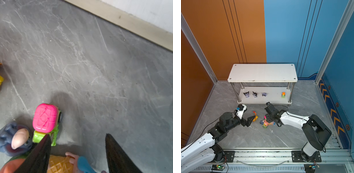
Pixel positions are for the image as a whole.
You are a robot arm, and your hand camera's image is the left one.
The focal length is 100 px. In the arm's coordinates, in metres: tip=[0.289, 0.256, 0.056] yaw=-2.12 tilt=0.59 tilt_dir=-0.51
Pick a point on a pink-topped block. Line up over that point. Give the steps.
Pink-topped block: pixel (45, 118)
Spot straight below the gripper: (77, 125)
Offset right in the image ≈ -0.035 m
Offset up in the image ≈ 0.016 m
Image right, in the arm's axes = (cos(yaw), sin(yaw)) = (cos(-2.12), sin(-2.12)) = (-0.522, -0.853)
Image up, in the arm's axes = (-sin(yaw), cos(yaw)) = (0.853, -0.522)
Move = offset right × image right + offset up × image up = -0.035 × (-0.522, -0.853) + 0.016 × (0.853, -0.522) = (0.032, 0.022) m
New position = tip + move = (0.289, 0.256) + (0.032, 0.022) = (0.321, 0.278) m
Length of the move = √(0.032² + 0.022²) = 0.039 m
Already lined up (within 0.02 m)? 0.039 ≥ 0.02, so no
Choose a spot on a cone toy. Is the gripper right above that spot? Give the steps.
Cone toy: pixel (60, 164)
Spot straight below the gripper: (77, 125)
Offset right in the image ≈ -0.019 m
Offset up in the image ≈ -0.034 m
Image right, in the arm's axes = (cos(yaw), sin(yaw)) = (cos(-2.12), sin(-2.12)) = (-0.522, -0.853)
Image up, in the arm's axes = (-sin(yaw), cos(yaw)) = (0.853, -0.522)
Move = offset right × image right + offset up × image up = -0.019 × (-0.522, -0.853) + (-0.034) × (0.853, -0.522) = (-0.019, 0.034) m
New position = tip + move = (0.289, 0.256) + (-0.019, 0.034) = (0.270, 0.290) m
Length of the move = √((-0.019)² + 0.034²) = 0.039 m
Lined up (within 0.02 m)? 0.039 ≥ 0.02, so no
